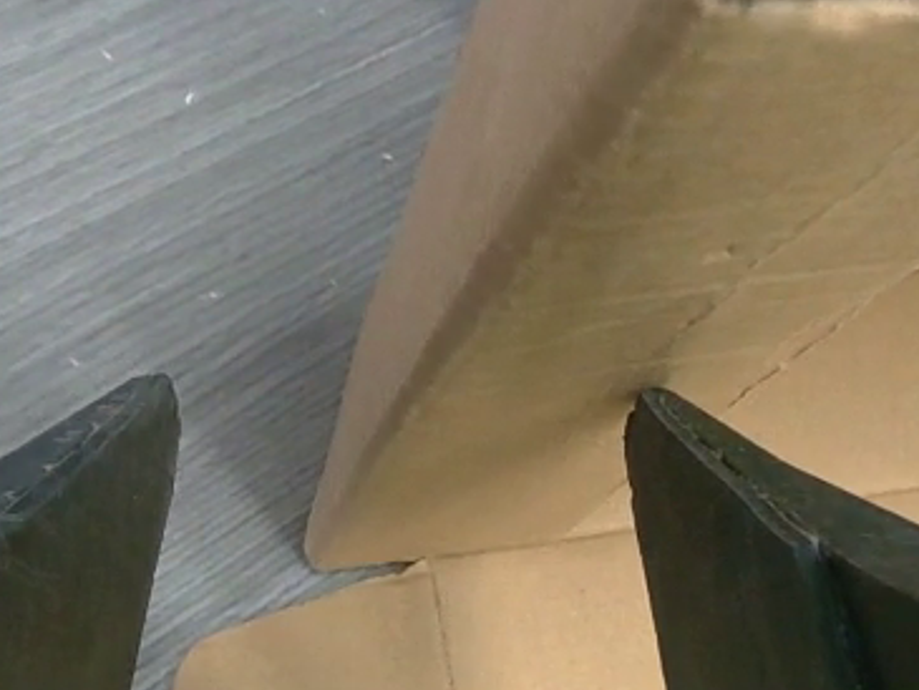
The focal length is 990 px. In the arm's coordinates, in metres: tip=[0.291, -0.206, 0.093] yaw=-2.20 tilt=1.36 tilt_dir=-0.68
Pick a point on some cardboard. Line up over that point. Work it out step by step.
Cardboard: pixel (844, 167)
Where the gripper would land: (392, 396)
Gap right in the image ≈ 0.025 m
Gap up in the image ≈ -0.004 m
Image right, in the arm's axes = (cos(yaw), sin(yaw)) = (cos(-2.20), sin(-2.20)) = (-0.589, -0.808)
Image up, in the arm's axes = (-sin(yaw), cos(yaw)) = (0.808, -0.589)
Move = gap right × image right + gap up × image up = 0.025 × (-0.589, -0.808) + (-0.004) × (0.808, -0.589) = (-0.018, -0.018) m
Goal = tip + move = (0.291, -0.206) + (-0.018, -0.018) = (0.273, -0.224) m
Distance to move = √((-0.018)² + (-0.018)²) = 0.025 m
Lined up before moving (within 0.02 m)? 0.025 ≥ 0.02, so no
